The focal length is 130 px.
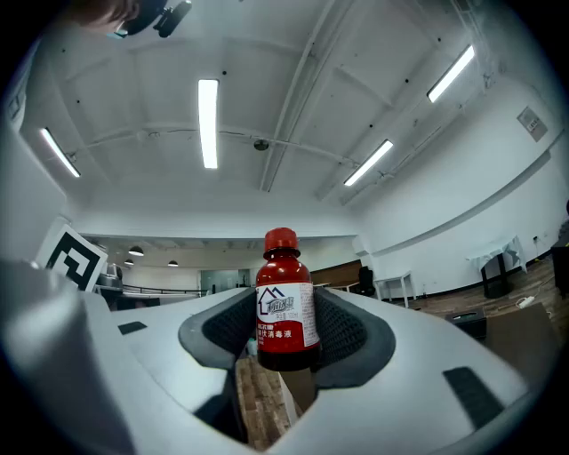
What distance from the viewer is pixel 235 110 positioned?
76.13 inches

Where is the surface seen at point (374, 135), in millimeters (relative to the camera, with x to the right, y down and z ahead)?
(2004, -1982, 2396)

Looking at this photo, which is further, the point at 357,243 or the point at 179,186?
the point at 357,243

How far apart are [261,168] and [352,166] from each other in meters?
2.379

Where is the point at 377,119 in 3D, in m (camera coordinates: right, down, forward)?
(1.894, -2.149, 2.053)

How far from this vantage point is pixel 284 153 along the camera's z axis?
2731 millimetres

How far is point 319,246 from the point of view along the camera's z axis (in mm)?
6680

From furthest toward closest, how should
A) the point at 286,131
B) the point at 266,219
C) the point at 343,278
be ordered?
1. the point at 343,278
2. the point at 266,219
3. the point at 286,131

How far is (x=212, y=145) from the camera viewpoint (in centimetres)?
162.9

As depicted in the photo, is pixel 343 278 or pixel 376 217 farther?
pixel 343 278

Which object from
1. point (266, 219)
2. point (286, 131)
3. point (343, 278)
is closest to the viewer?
point (286, 131)

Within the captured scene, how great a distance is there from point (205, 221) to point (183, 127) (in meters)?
2.083

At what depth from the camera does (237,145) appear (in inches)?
103.63

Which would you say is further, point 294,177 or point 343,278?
point 343,278

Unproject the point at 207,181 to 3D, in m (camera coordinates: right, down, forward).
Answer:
(-2.141, -1.157, 3.346)

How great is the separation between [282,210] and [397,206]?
10.630 ft

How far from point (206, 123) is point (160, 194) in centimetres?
275.3

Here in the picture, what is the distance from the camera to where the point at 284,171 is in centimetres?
320.8

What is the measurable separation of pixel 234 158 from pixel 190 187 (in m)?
1.441

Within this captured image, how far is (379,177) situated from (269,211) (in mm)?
3297

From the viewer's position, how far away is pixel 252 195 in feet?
11.896

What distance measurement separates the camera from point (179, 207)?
2818 mm

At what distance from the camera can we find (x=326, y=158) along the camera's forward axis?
3080 millimetres
